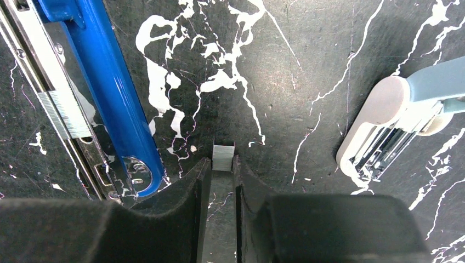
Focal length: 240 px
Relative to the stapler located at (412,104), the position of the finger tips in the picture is lower.
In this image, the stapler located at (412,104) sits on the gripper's right.
